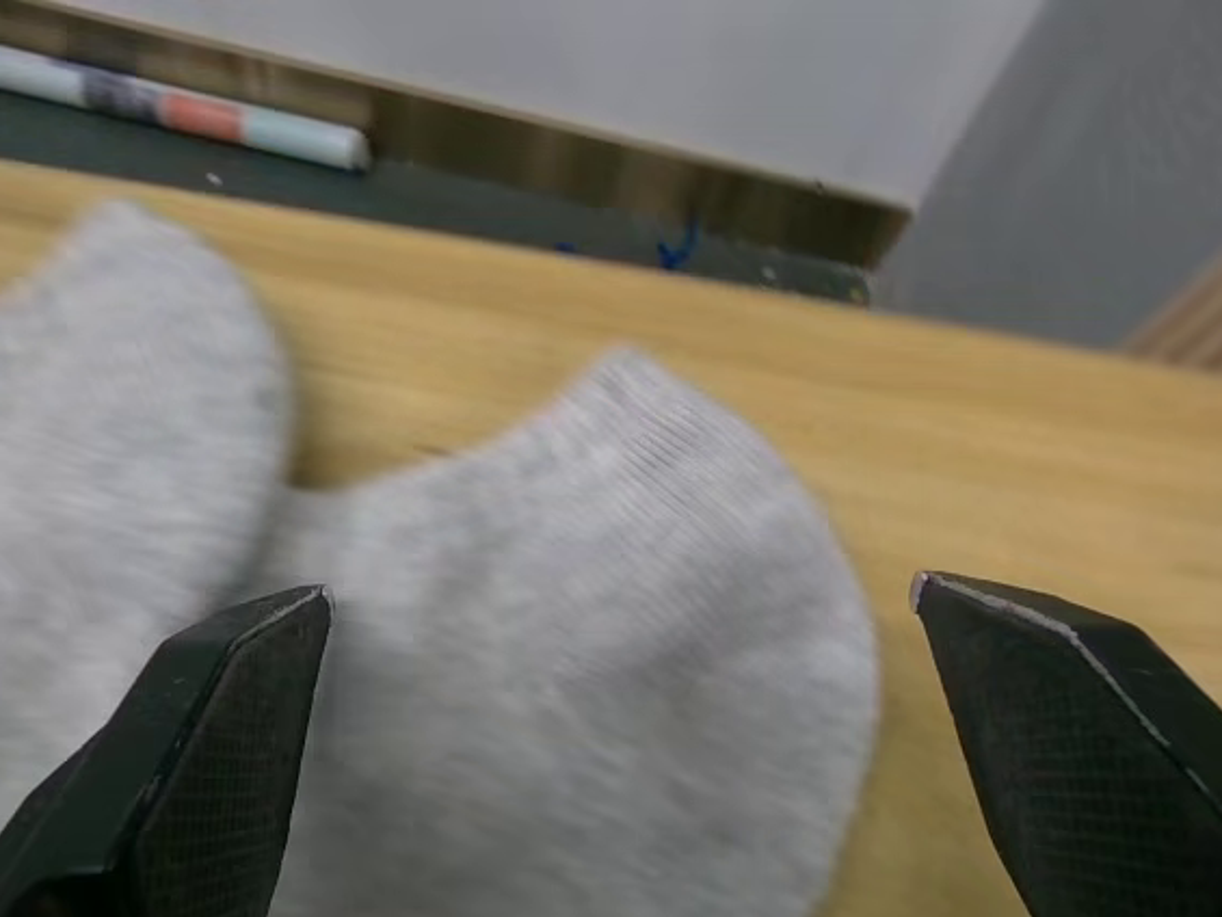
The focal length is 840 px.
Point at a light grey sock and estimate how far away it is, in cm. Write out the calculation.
Position in the image: (587, 755)
Opposite edges: (323, 695), (874, 695)
Apparent size = 874 - 323 = 551 px
True size ~ 6.7 cm
Distance = focal length * true size / apparent size = 840 * 6.7 / 551 = 10.2 cm
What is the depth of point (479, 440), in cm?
12.3
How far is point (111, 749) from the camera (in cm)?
6.6
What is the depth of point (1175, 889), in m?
0.062
